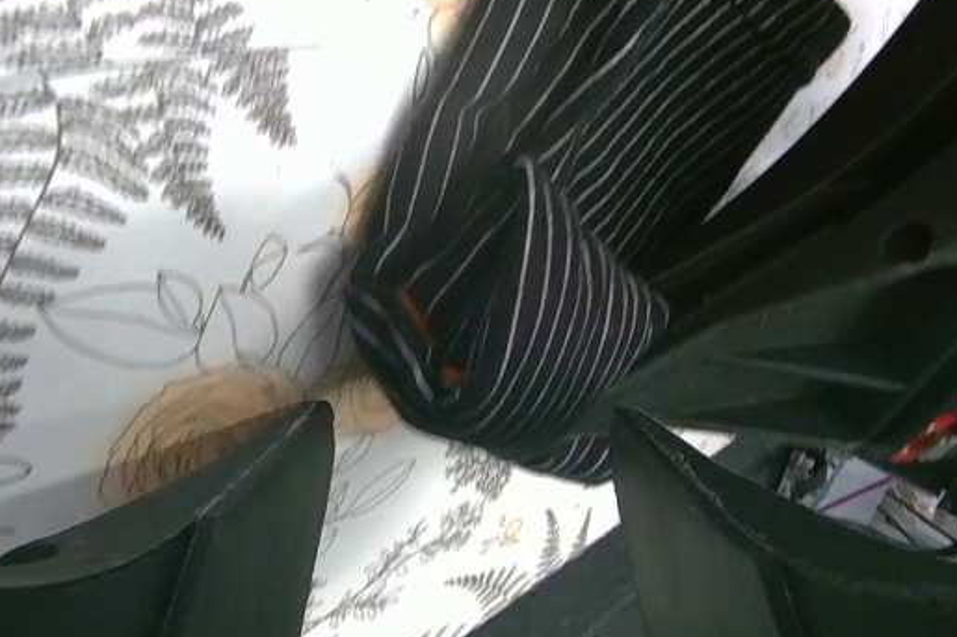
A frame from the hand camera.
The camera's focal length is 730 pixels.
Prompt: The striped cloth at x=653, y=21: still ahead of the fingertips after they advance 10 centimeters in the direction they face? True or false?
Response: false

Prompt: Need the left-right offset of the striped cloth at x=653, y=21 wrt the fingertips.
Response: 38 millimeters to the right

